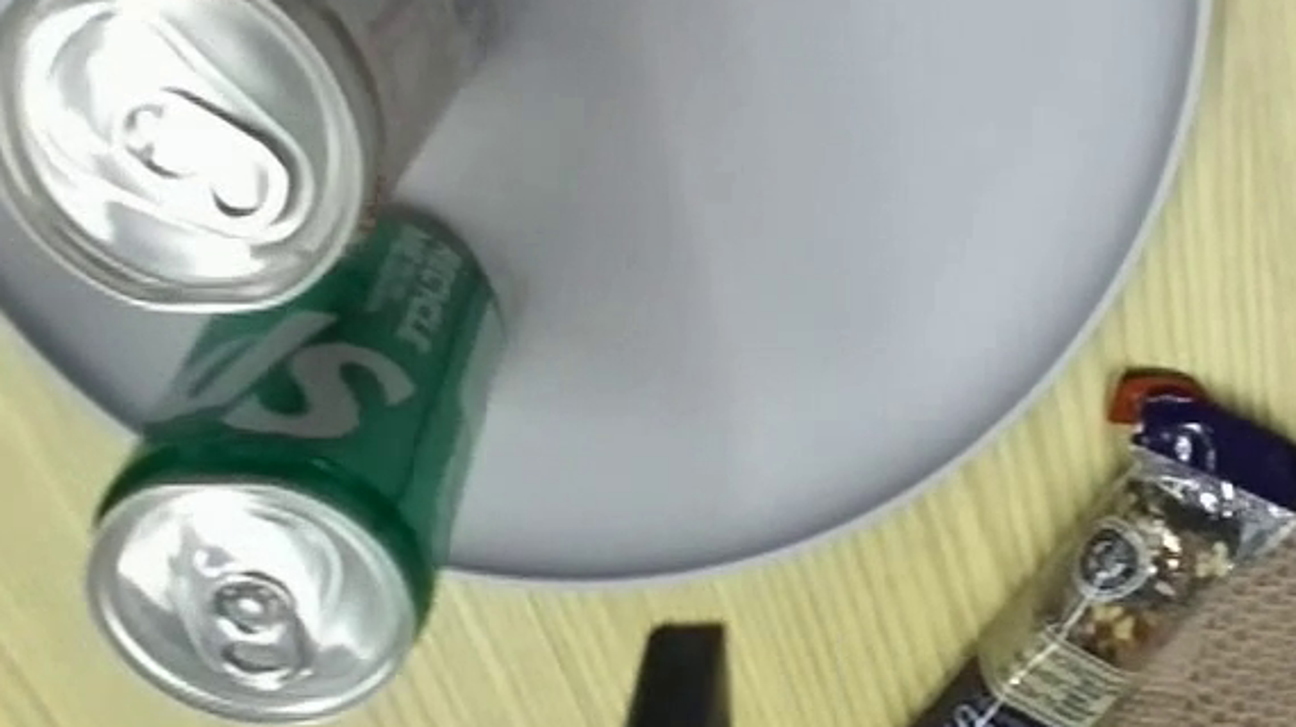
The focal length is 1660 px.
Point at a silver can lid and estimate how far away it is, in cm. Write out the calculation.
Pixel: (248, 587)
Endpoints: (100, 525), (395, 672)
Size in pixels = sqrt((395 - 100)^2 + (672 - 525)^2) = 330 px
Actual size ≈ 5.3 cm
Distance from the camera = focal length * actual size / size in pixels = 1660 * 5.3 / 330 = 26.7 cm
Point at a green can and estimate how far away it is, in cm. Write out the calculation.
Pixel: (278, 503)
Endpoints: (176, 382), (447, 541)
Size in pixels = sqrt((447 - 176)^2 + (541 - 382)^2) = 314 px
Actual size ≈ 5.4 cm
Distance from the camera = focal length * actual size / size in pixels = 1660 * 5.4 / 314 = 28.5 cm
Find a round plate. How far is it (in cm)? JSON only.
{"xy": [794, 166], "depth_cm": 35.0}
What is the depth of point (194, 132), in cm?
23.4
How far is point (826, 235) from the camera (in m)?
0.358
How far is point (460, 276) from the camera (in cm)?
34.2
